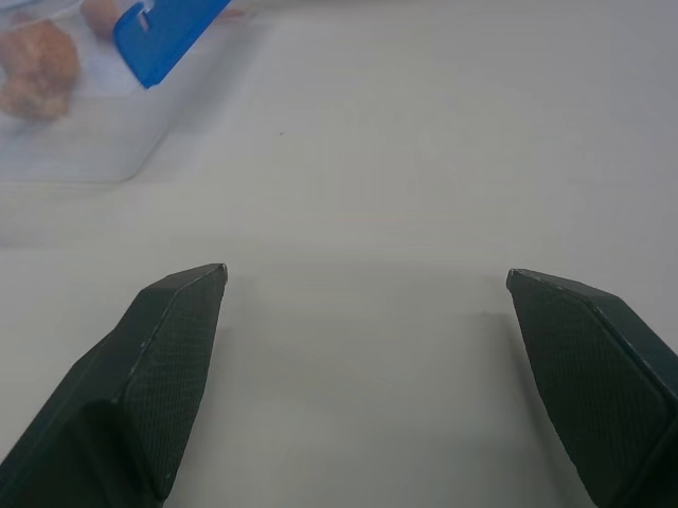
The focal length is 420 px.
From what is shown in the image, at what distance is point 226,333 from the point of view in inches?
4.21

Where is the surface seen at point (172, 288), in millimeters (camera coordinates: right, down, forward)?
(-30, 6, 74)

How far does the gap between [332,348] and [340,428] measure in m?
0.020

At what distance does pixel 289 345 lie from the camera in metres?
0.104

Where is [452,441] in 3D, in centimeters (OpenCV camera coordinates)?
(2.4, 3.9, 8.7)

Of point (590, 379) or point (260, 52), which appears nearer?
point (590, 379)

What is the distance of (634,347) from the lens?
0.062m

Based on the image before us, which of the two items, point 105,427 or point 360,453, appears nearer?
point 105,427

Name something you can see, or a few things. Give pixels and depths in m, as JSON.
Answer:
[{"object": "container", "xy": [64, 95], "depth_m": 0.196}]

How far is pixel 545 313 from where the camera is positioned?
0.083 metres

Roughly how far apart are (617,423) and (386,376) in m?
0.048

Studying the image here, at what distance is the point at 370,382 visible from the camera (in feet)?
0.321

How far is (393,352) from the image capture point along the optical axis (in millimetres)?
102

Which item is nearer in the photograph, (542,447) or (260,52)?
(542,447)

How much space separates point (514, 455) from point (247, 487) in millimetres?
55

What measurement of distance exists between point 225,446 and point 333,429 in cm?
2.3

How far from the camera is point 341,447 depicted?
0.088 meters

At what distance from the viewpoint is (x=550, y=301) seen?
0.267ft
